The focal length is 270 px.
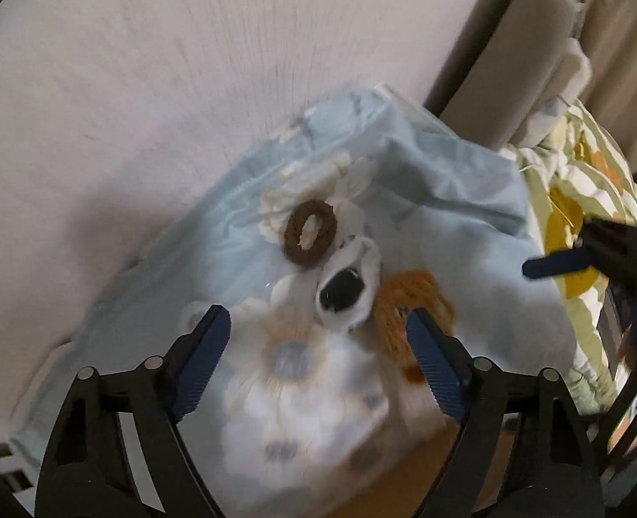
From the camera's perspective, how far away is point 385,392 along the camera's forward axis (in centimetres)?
13.2

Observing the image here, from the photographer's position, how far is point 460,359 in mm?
69

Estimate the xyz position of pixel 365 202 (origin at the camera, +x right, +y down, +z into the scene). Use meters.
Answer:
(0.034, -0.041, 0.187)

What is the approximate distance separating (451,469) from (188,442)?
6.71 inches

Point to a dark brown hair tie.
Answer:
(310, 233)

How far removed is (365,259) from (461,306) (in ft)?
0.224

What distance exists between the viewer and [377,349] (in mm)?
145

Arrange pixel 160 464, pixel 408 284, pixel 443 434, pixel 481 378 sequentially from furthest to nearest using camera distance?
pixel 408 284 > pixel 443 434 > pixel 481 378 > pixel 160 464

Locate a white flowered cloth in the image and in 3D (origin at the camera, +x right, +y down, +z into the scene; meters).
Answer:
[310,390], at (-0.004, 0.076, 0.140)

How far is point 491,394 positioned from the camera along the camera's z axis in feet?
0.179

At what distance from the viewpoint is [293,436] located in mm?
128

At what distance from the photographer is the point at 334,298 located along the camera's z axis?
0.522ft

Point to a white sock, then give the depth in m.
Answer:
(348, 284), 0.160 m

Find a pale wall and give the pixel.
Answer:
(147, 84)

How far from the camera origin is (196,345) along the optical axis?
0.078 metres

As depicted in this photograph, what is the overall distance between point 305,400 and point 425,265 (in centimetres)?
11.1

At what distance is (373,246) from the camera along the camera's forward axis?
16.8 cm

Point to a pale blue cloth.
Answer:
(448, 218)

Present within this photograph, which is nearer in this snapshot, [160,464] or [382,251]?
[160,464]

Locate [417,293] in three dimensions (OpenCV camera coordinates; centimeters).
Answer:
(6.0, 2.1, 15.2)

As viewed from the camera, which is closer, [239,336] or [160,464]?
[160,464]

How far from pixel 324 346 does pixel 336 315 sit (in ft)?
0.064
